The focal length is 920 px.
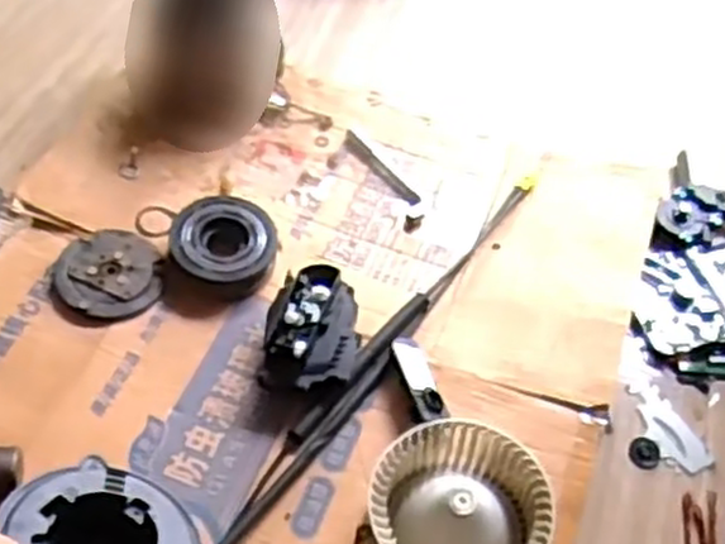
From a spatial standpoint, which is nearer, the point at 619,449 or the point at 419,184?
the point at 619,449

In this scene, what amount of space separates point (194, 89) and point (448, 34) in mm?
386

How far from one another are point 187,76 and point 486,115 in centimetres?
36.0

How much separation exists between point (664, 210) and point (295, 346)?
1.519 feet

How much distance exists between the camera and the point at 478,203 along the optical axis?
101.8 centimetres

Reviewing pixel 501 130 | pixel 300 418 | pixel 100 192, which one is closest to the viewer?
pixel 300 418

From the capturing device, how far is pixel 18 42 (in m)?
1.142

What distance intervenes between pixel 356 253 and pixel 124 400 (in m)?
0.280

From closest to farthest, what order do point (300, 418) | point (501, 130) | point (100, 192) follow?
point (300, 418)
point (100, 192)
point (501, 130)

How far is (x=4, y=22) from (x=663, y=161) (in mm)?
838

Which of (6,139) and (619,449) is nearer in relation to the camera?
(619,449)

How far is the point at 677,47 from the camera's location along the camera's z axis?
4.174ft

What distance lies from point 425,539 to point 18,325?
433mm

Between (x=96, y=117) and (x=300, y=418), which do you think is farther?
(x=96, y=117)

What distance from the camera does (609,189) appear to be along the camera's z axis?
1.029 m

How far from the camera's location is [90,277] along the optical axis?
890 mm

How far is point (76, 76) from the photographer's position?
110.0 cm

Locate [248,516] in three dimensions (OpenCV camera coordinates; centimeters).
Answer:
(-9.6, 20.6, 77.2)

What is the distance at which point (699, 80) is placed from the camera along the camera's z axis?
1.223 meters

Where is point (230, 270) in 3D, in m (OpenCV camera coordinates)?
(-0.127, -0.002, 0.890)

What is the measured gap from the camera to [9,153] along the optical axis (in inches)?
39.78

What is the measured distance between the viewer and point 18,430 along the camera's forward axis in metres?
0.793

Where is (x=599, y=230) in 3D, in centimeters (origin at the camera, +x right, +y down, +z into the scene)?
(25.5, -4.4, 99.2)
